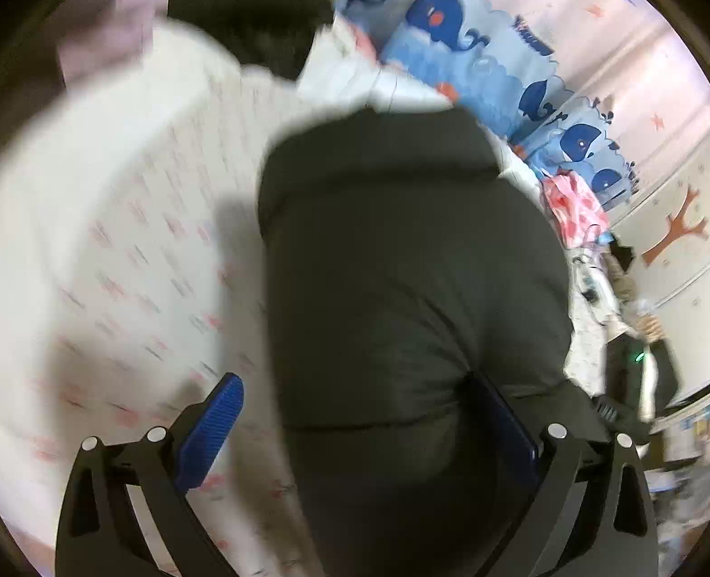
Can you tell me whether the white bedsheet located at x=129, y=267 or the blue whale-print pillow located at x=504, y=81 is closer to the camera? Use a full sentence. Answer: Between the blue whale-print pillow located at x=504, y=81 and the white bedsheet located at x=129, y=267, the nearer to the camera turns out to be the white bedsheet.
farther from camera: the spot at pixel x=255, y=198 than the spot at pixel x=440, y=158? Answer: Yes.
From where this photo was taken, how far away is the spot at pixel x=411, y=123? Use a full sentence. Answer: The estimated depth of the spot at pixel x=411, y=123 from the camera is 158 millimeters.
what is distance between the spot at pixel x=440, y=158 and the white bedsheet located at x=129, y=267
Use a full sentence. Answer: Measured point to point, the spot at pixel x=440, y=158 and the white bedsheet located at x=129, y=267 are 229 millimeters apart.
From the camera, how far is the spot at pixel x=225, y=240? Use a full sentence. Answer: The depth of the spot at pixel x=225, y=240 is 222 millimeters.
